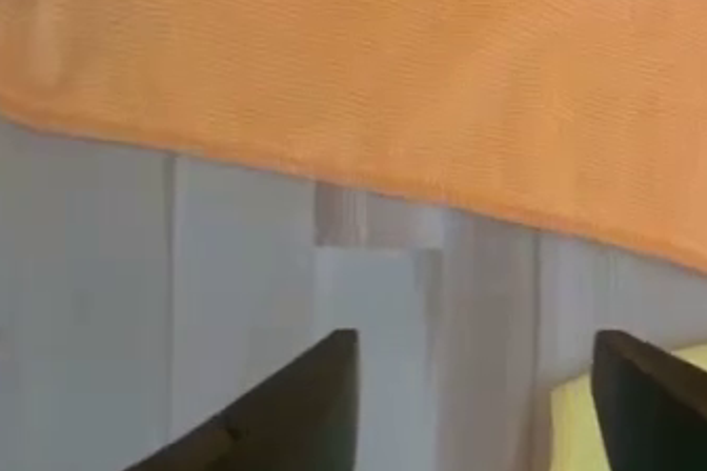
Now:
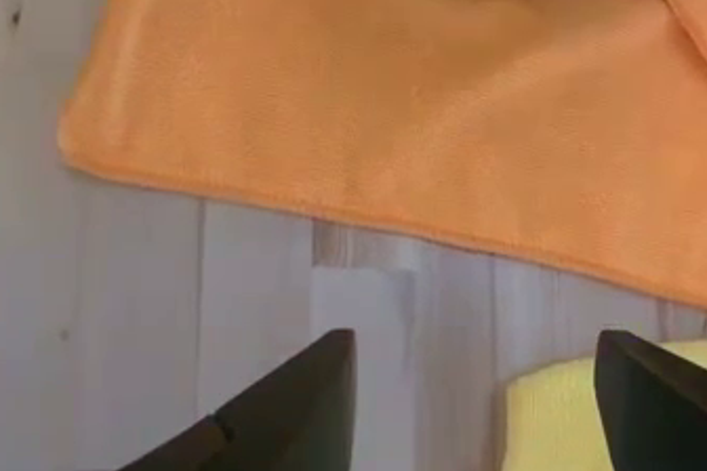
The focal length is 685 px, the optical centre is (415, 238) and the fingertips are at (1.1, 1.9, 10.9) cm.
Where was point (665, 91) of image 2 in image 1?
out of view
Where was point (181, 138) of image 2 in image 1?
[138, 73]
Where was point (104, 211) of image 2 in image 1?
[38, 169]
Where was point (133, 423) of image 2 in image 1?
[90, 441]
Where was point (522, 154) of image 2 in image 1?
[581, 103]
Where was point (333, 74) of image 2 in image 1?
out of view
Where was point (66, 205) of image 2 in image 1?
out of view
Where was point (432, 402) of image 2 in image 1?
[460, 410]
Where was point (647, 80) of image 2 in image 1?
out of view
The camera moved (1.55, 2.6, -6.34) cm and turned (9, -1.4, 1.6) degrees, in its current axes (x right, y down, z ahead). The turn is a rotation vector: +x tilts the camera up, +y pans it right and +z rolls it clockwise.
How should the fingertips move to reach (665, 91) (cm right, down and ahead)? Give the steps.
Same point in image 1: out of view, so can't triangulate
Estimated depth ≈ 32.5 cm
Right of the camera = (x − centre x) × depth / focal length = (665 − 415) × 32.5 / 685 = 11.9 cm
Down from the camera = (y − centre y) × depth / focal length = (91 − 238) × 32.5 / 685 = -7.0 cm
From the fingertips = (right, down, depth) − fingertips = (11.9, -7.0, 32.5) − (1.1, 1.9, 10.9) = (10.8, -8.9, 21.6) cm
Between the fingers? no
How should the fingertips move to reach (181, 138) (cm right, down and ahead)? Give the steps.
Same point in image 1: (138, 73)
Lens distortion: small
Corrected for the turn = (138, 73) rotated by (-9, 1.4, -1.6) degrees = (161, 192)
Disparity in y = 192 − 138 = 54 px
Pixels from centre = 192 − 238 = -46 px
Depth = (focal length × move down − pixels from centre × move ahead) / disparity = (685 × 2.6 − (-46) × (-6.34)) / 54 = (1781 − 291.64) / 54 = 1489.36 / 54 = 27.6 cm
Right of the camera = (x − centre x) × depth / focal length = (181 − 415) × 27.6 / 685 = -9.4 cm
Down from the camera = (y − centre y) × depth / focal length = (138 − 238) × 27.6 / 685 = -4.0 cm
From the fingertips = (right, down, depth) − fingertips = (-9.4, -4.0, 27.6) − (1.1, 1.9, 10.9) = (-10.5, -5.9, 16.7) cm
Between the fingers? no
